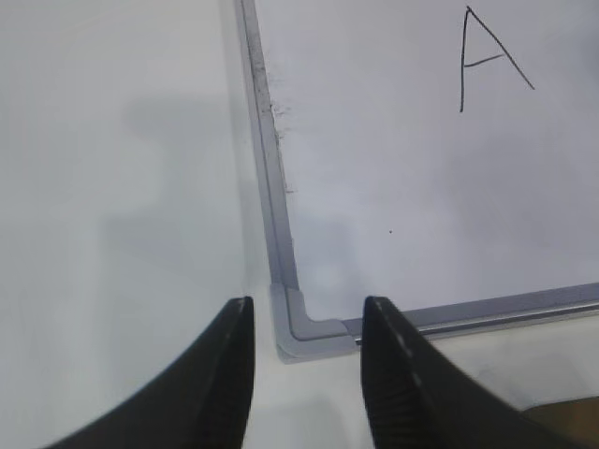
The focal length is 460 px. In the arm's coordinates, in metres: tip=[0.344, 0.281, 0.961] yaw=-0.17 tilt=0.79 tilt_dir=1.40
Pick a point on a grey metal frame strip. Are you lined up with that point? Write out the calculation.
Grey metal frame strip: pixel (304, 339)
Going straight down, the gripper lands at: (303, 387)
Gap right in the image: about 0.000 m
Gap up in the image: about 0.027 m
Image right, in the arm's axes = (cos(yaw), sin(yaw)) = (cos(-0.17), sin(-0.17)) = (0.986, -0.169)
Image up, in the arm's axes = (-sin(yaw), cos(yaw)) = (0.169, 0.986)
Move = gap right * image right + gap up * image up = 0.000 * (0.986, -0.169) + 0.027 * (0.169, 0.986) = (0.005, 0.027) m
Goal = tip + move = (0.344, 0.281) + (0.005, 0.027) = (0.349, 0.308) m
Distance to move = sqrt(0.005^2 + 0.027^2) = 0.027 m
Lined up (within 0.02 m)? 0.027 >= 0.02, so no
